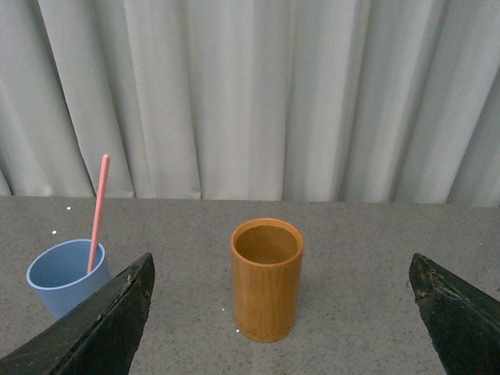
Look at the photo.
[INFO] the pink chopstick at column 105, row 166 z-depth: 0.357 m
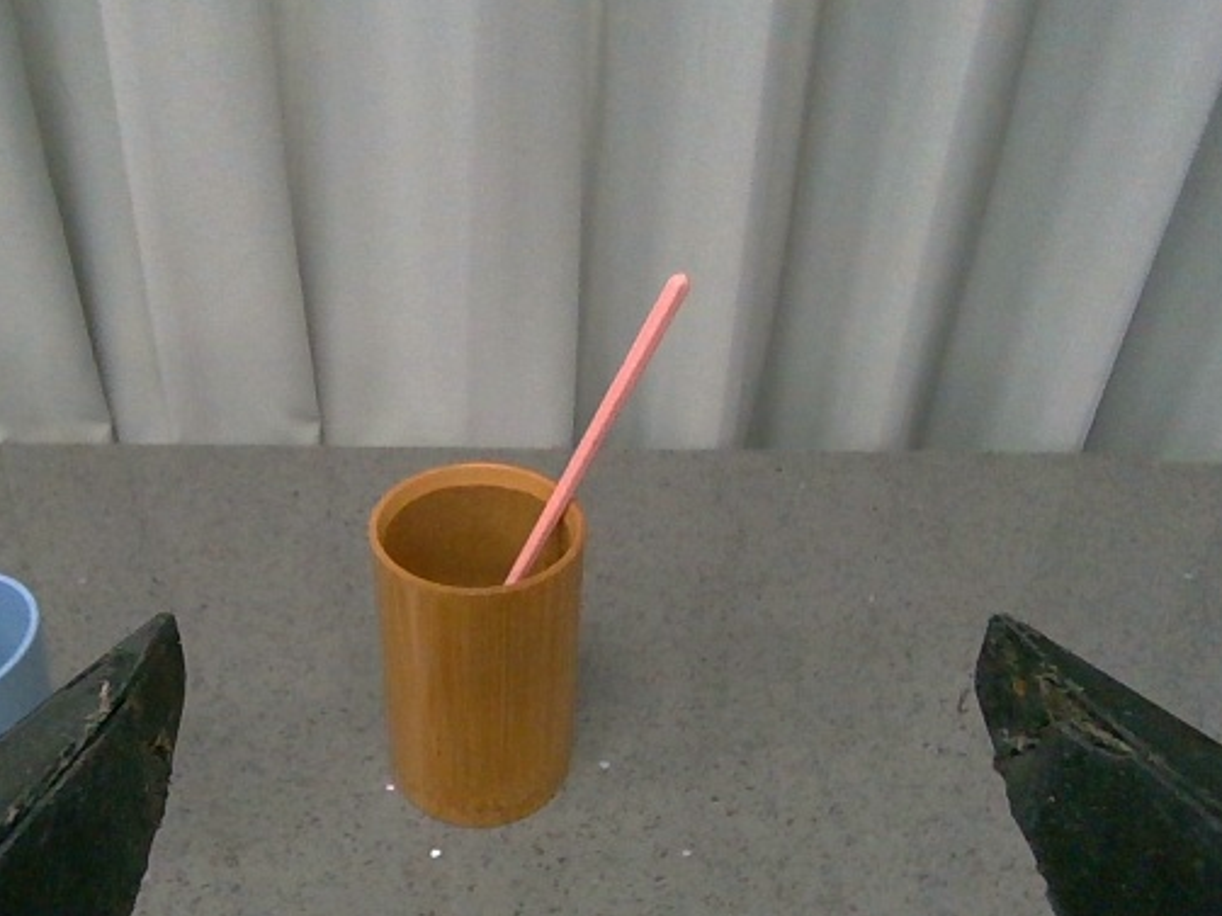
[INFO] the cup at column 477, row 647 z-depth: 0.348 m
